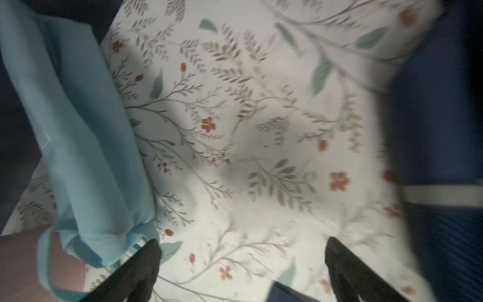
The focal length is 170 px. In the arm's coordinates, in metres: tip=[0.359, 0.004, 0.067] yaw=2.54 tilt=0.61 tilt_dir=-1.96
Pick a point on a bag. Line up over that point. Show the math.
Bag: at (98, 180)
Going straight down, the gripper lands at: (249, 220)
Offset right in the image ≈ -0.097 m
Offset up in the image ≈ 0.034 m
Image right, in the arm's axes = (cos(yaw), sin(yaw)) = (cos(2.54), sin(2.54)) = (-0.824, 0.566)
Image up, in the arm's axes = (-sin(yaw), cos(yaw)) = (-0.566, -0.824)
Move = offset right × image right + offset up × image up = -0.097 × (-0.824, 0.566) + 0.034 × (-0.566, -0.824) = (0.061, -0.083) m
Goal = tip + move = (0.359, 0.004) + (0.061, -0.083) = (0.420, -0.079) m
Distance to move = √(0.061² + (-0.083)²) = 0.103 m
Lined up before the move (within 0.02 m)? 0.103 ≥ 0.02, so no
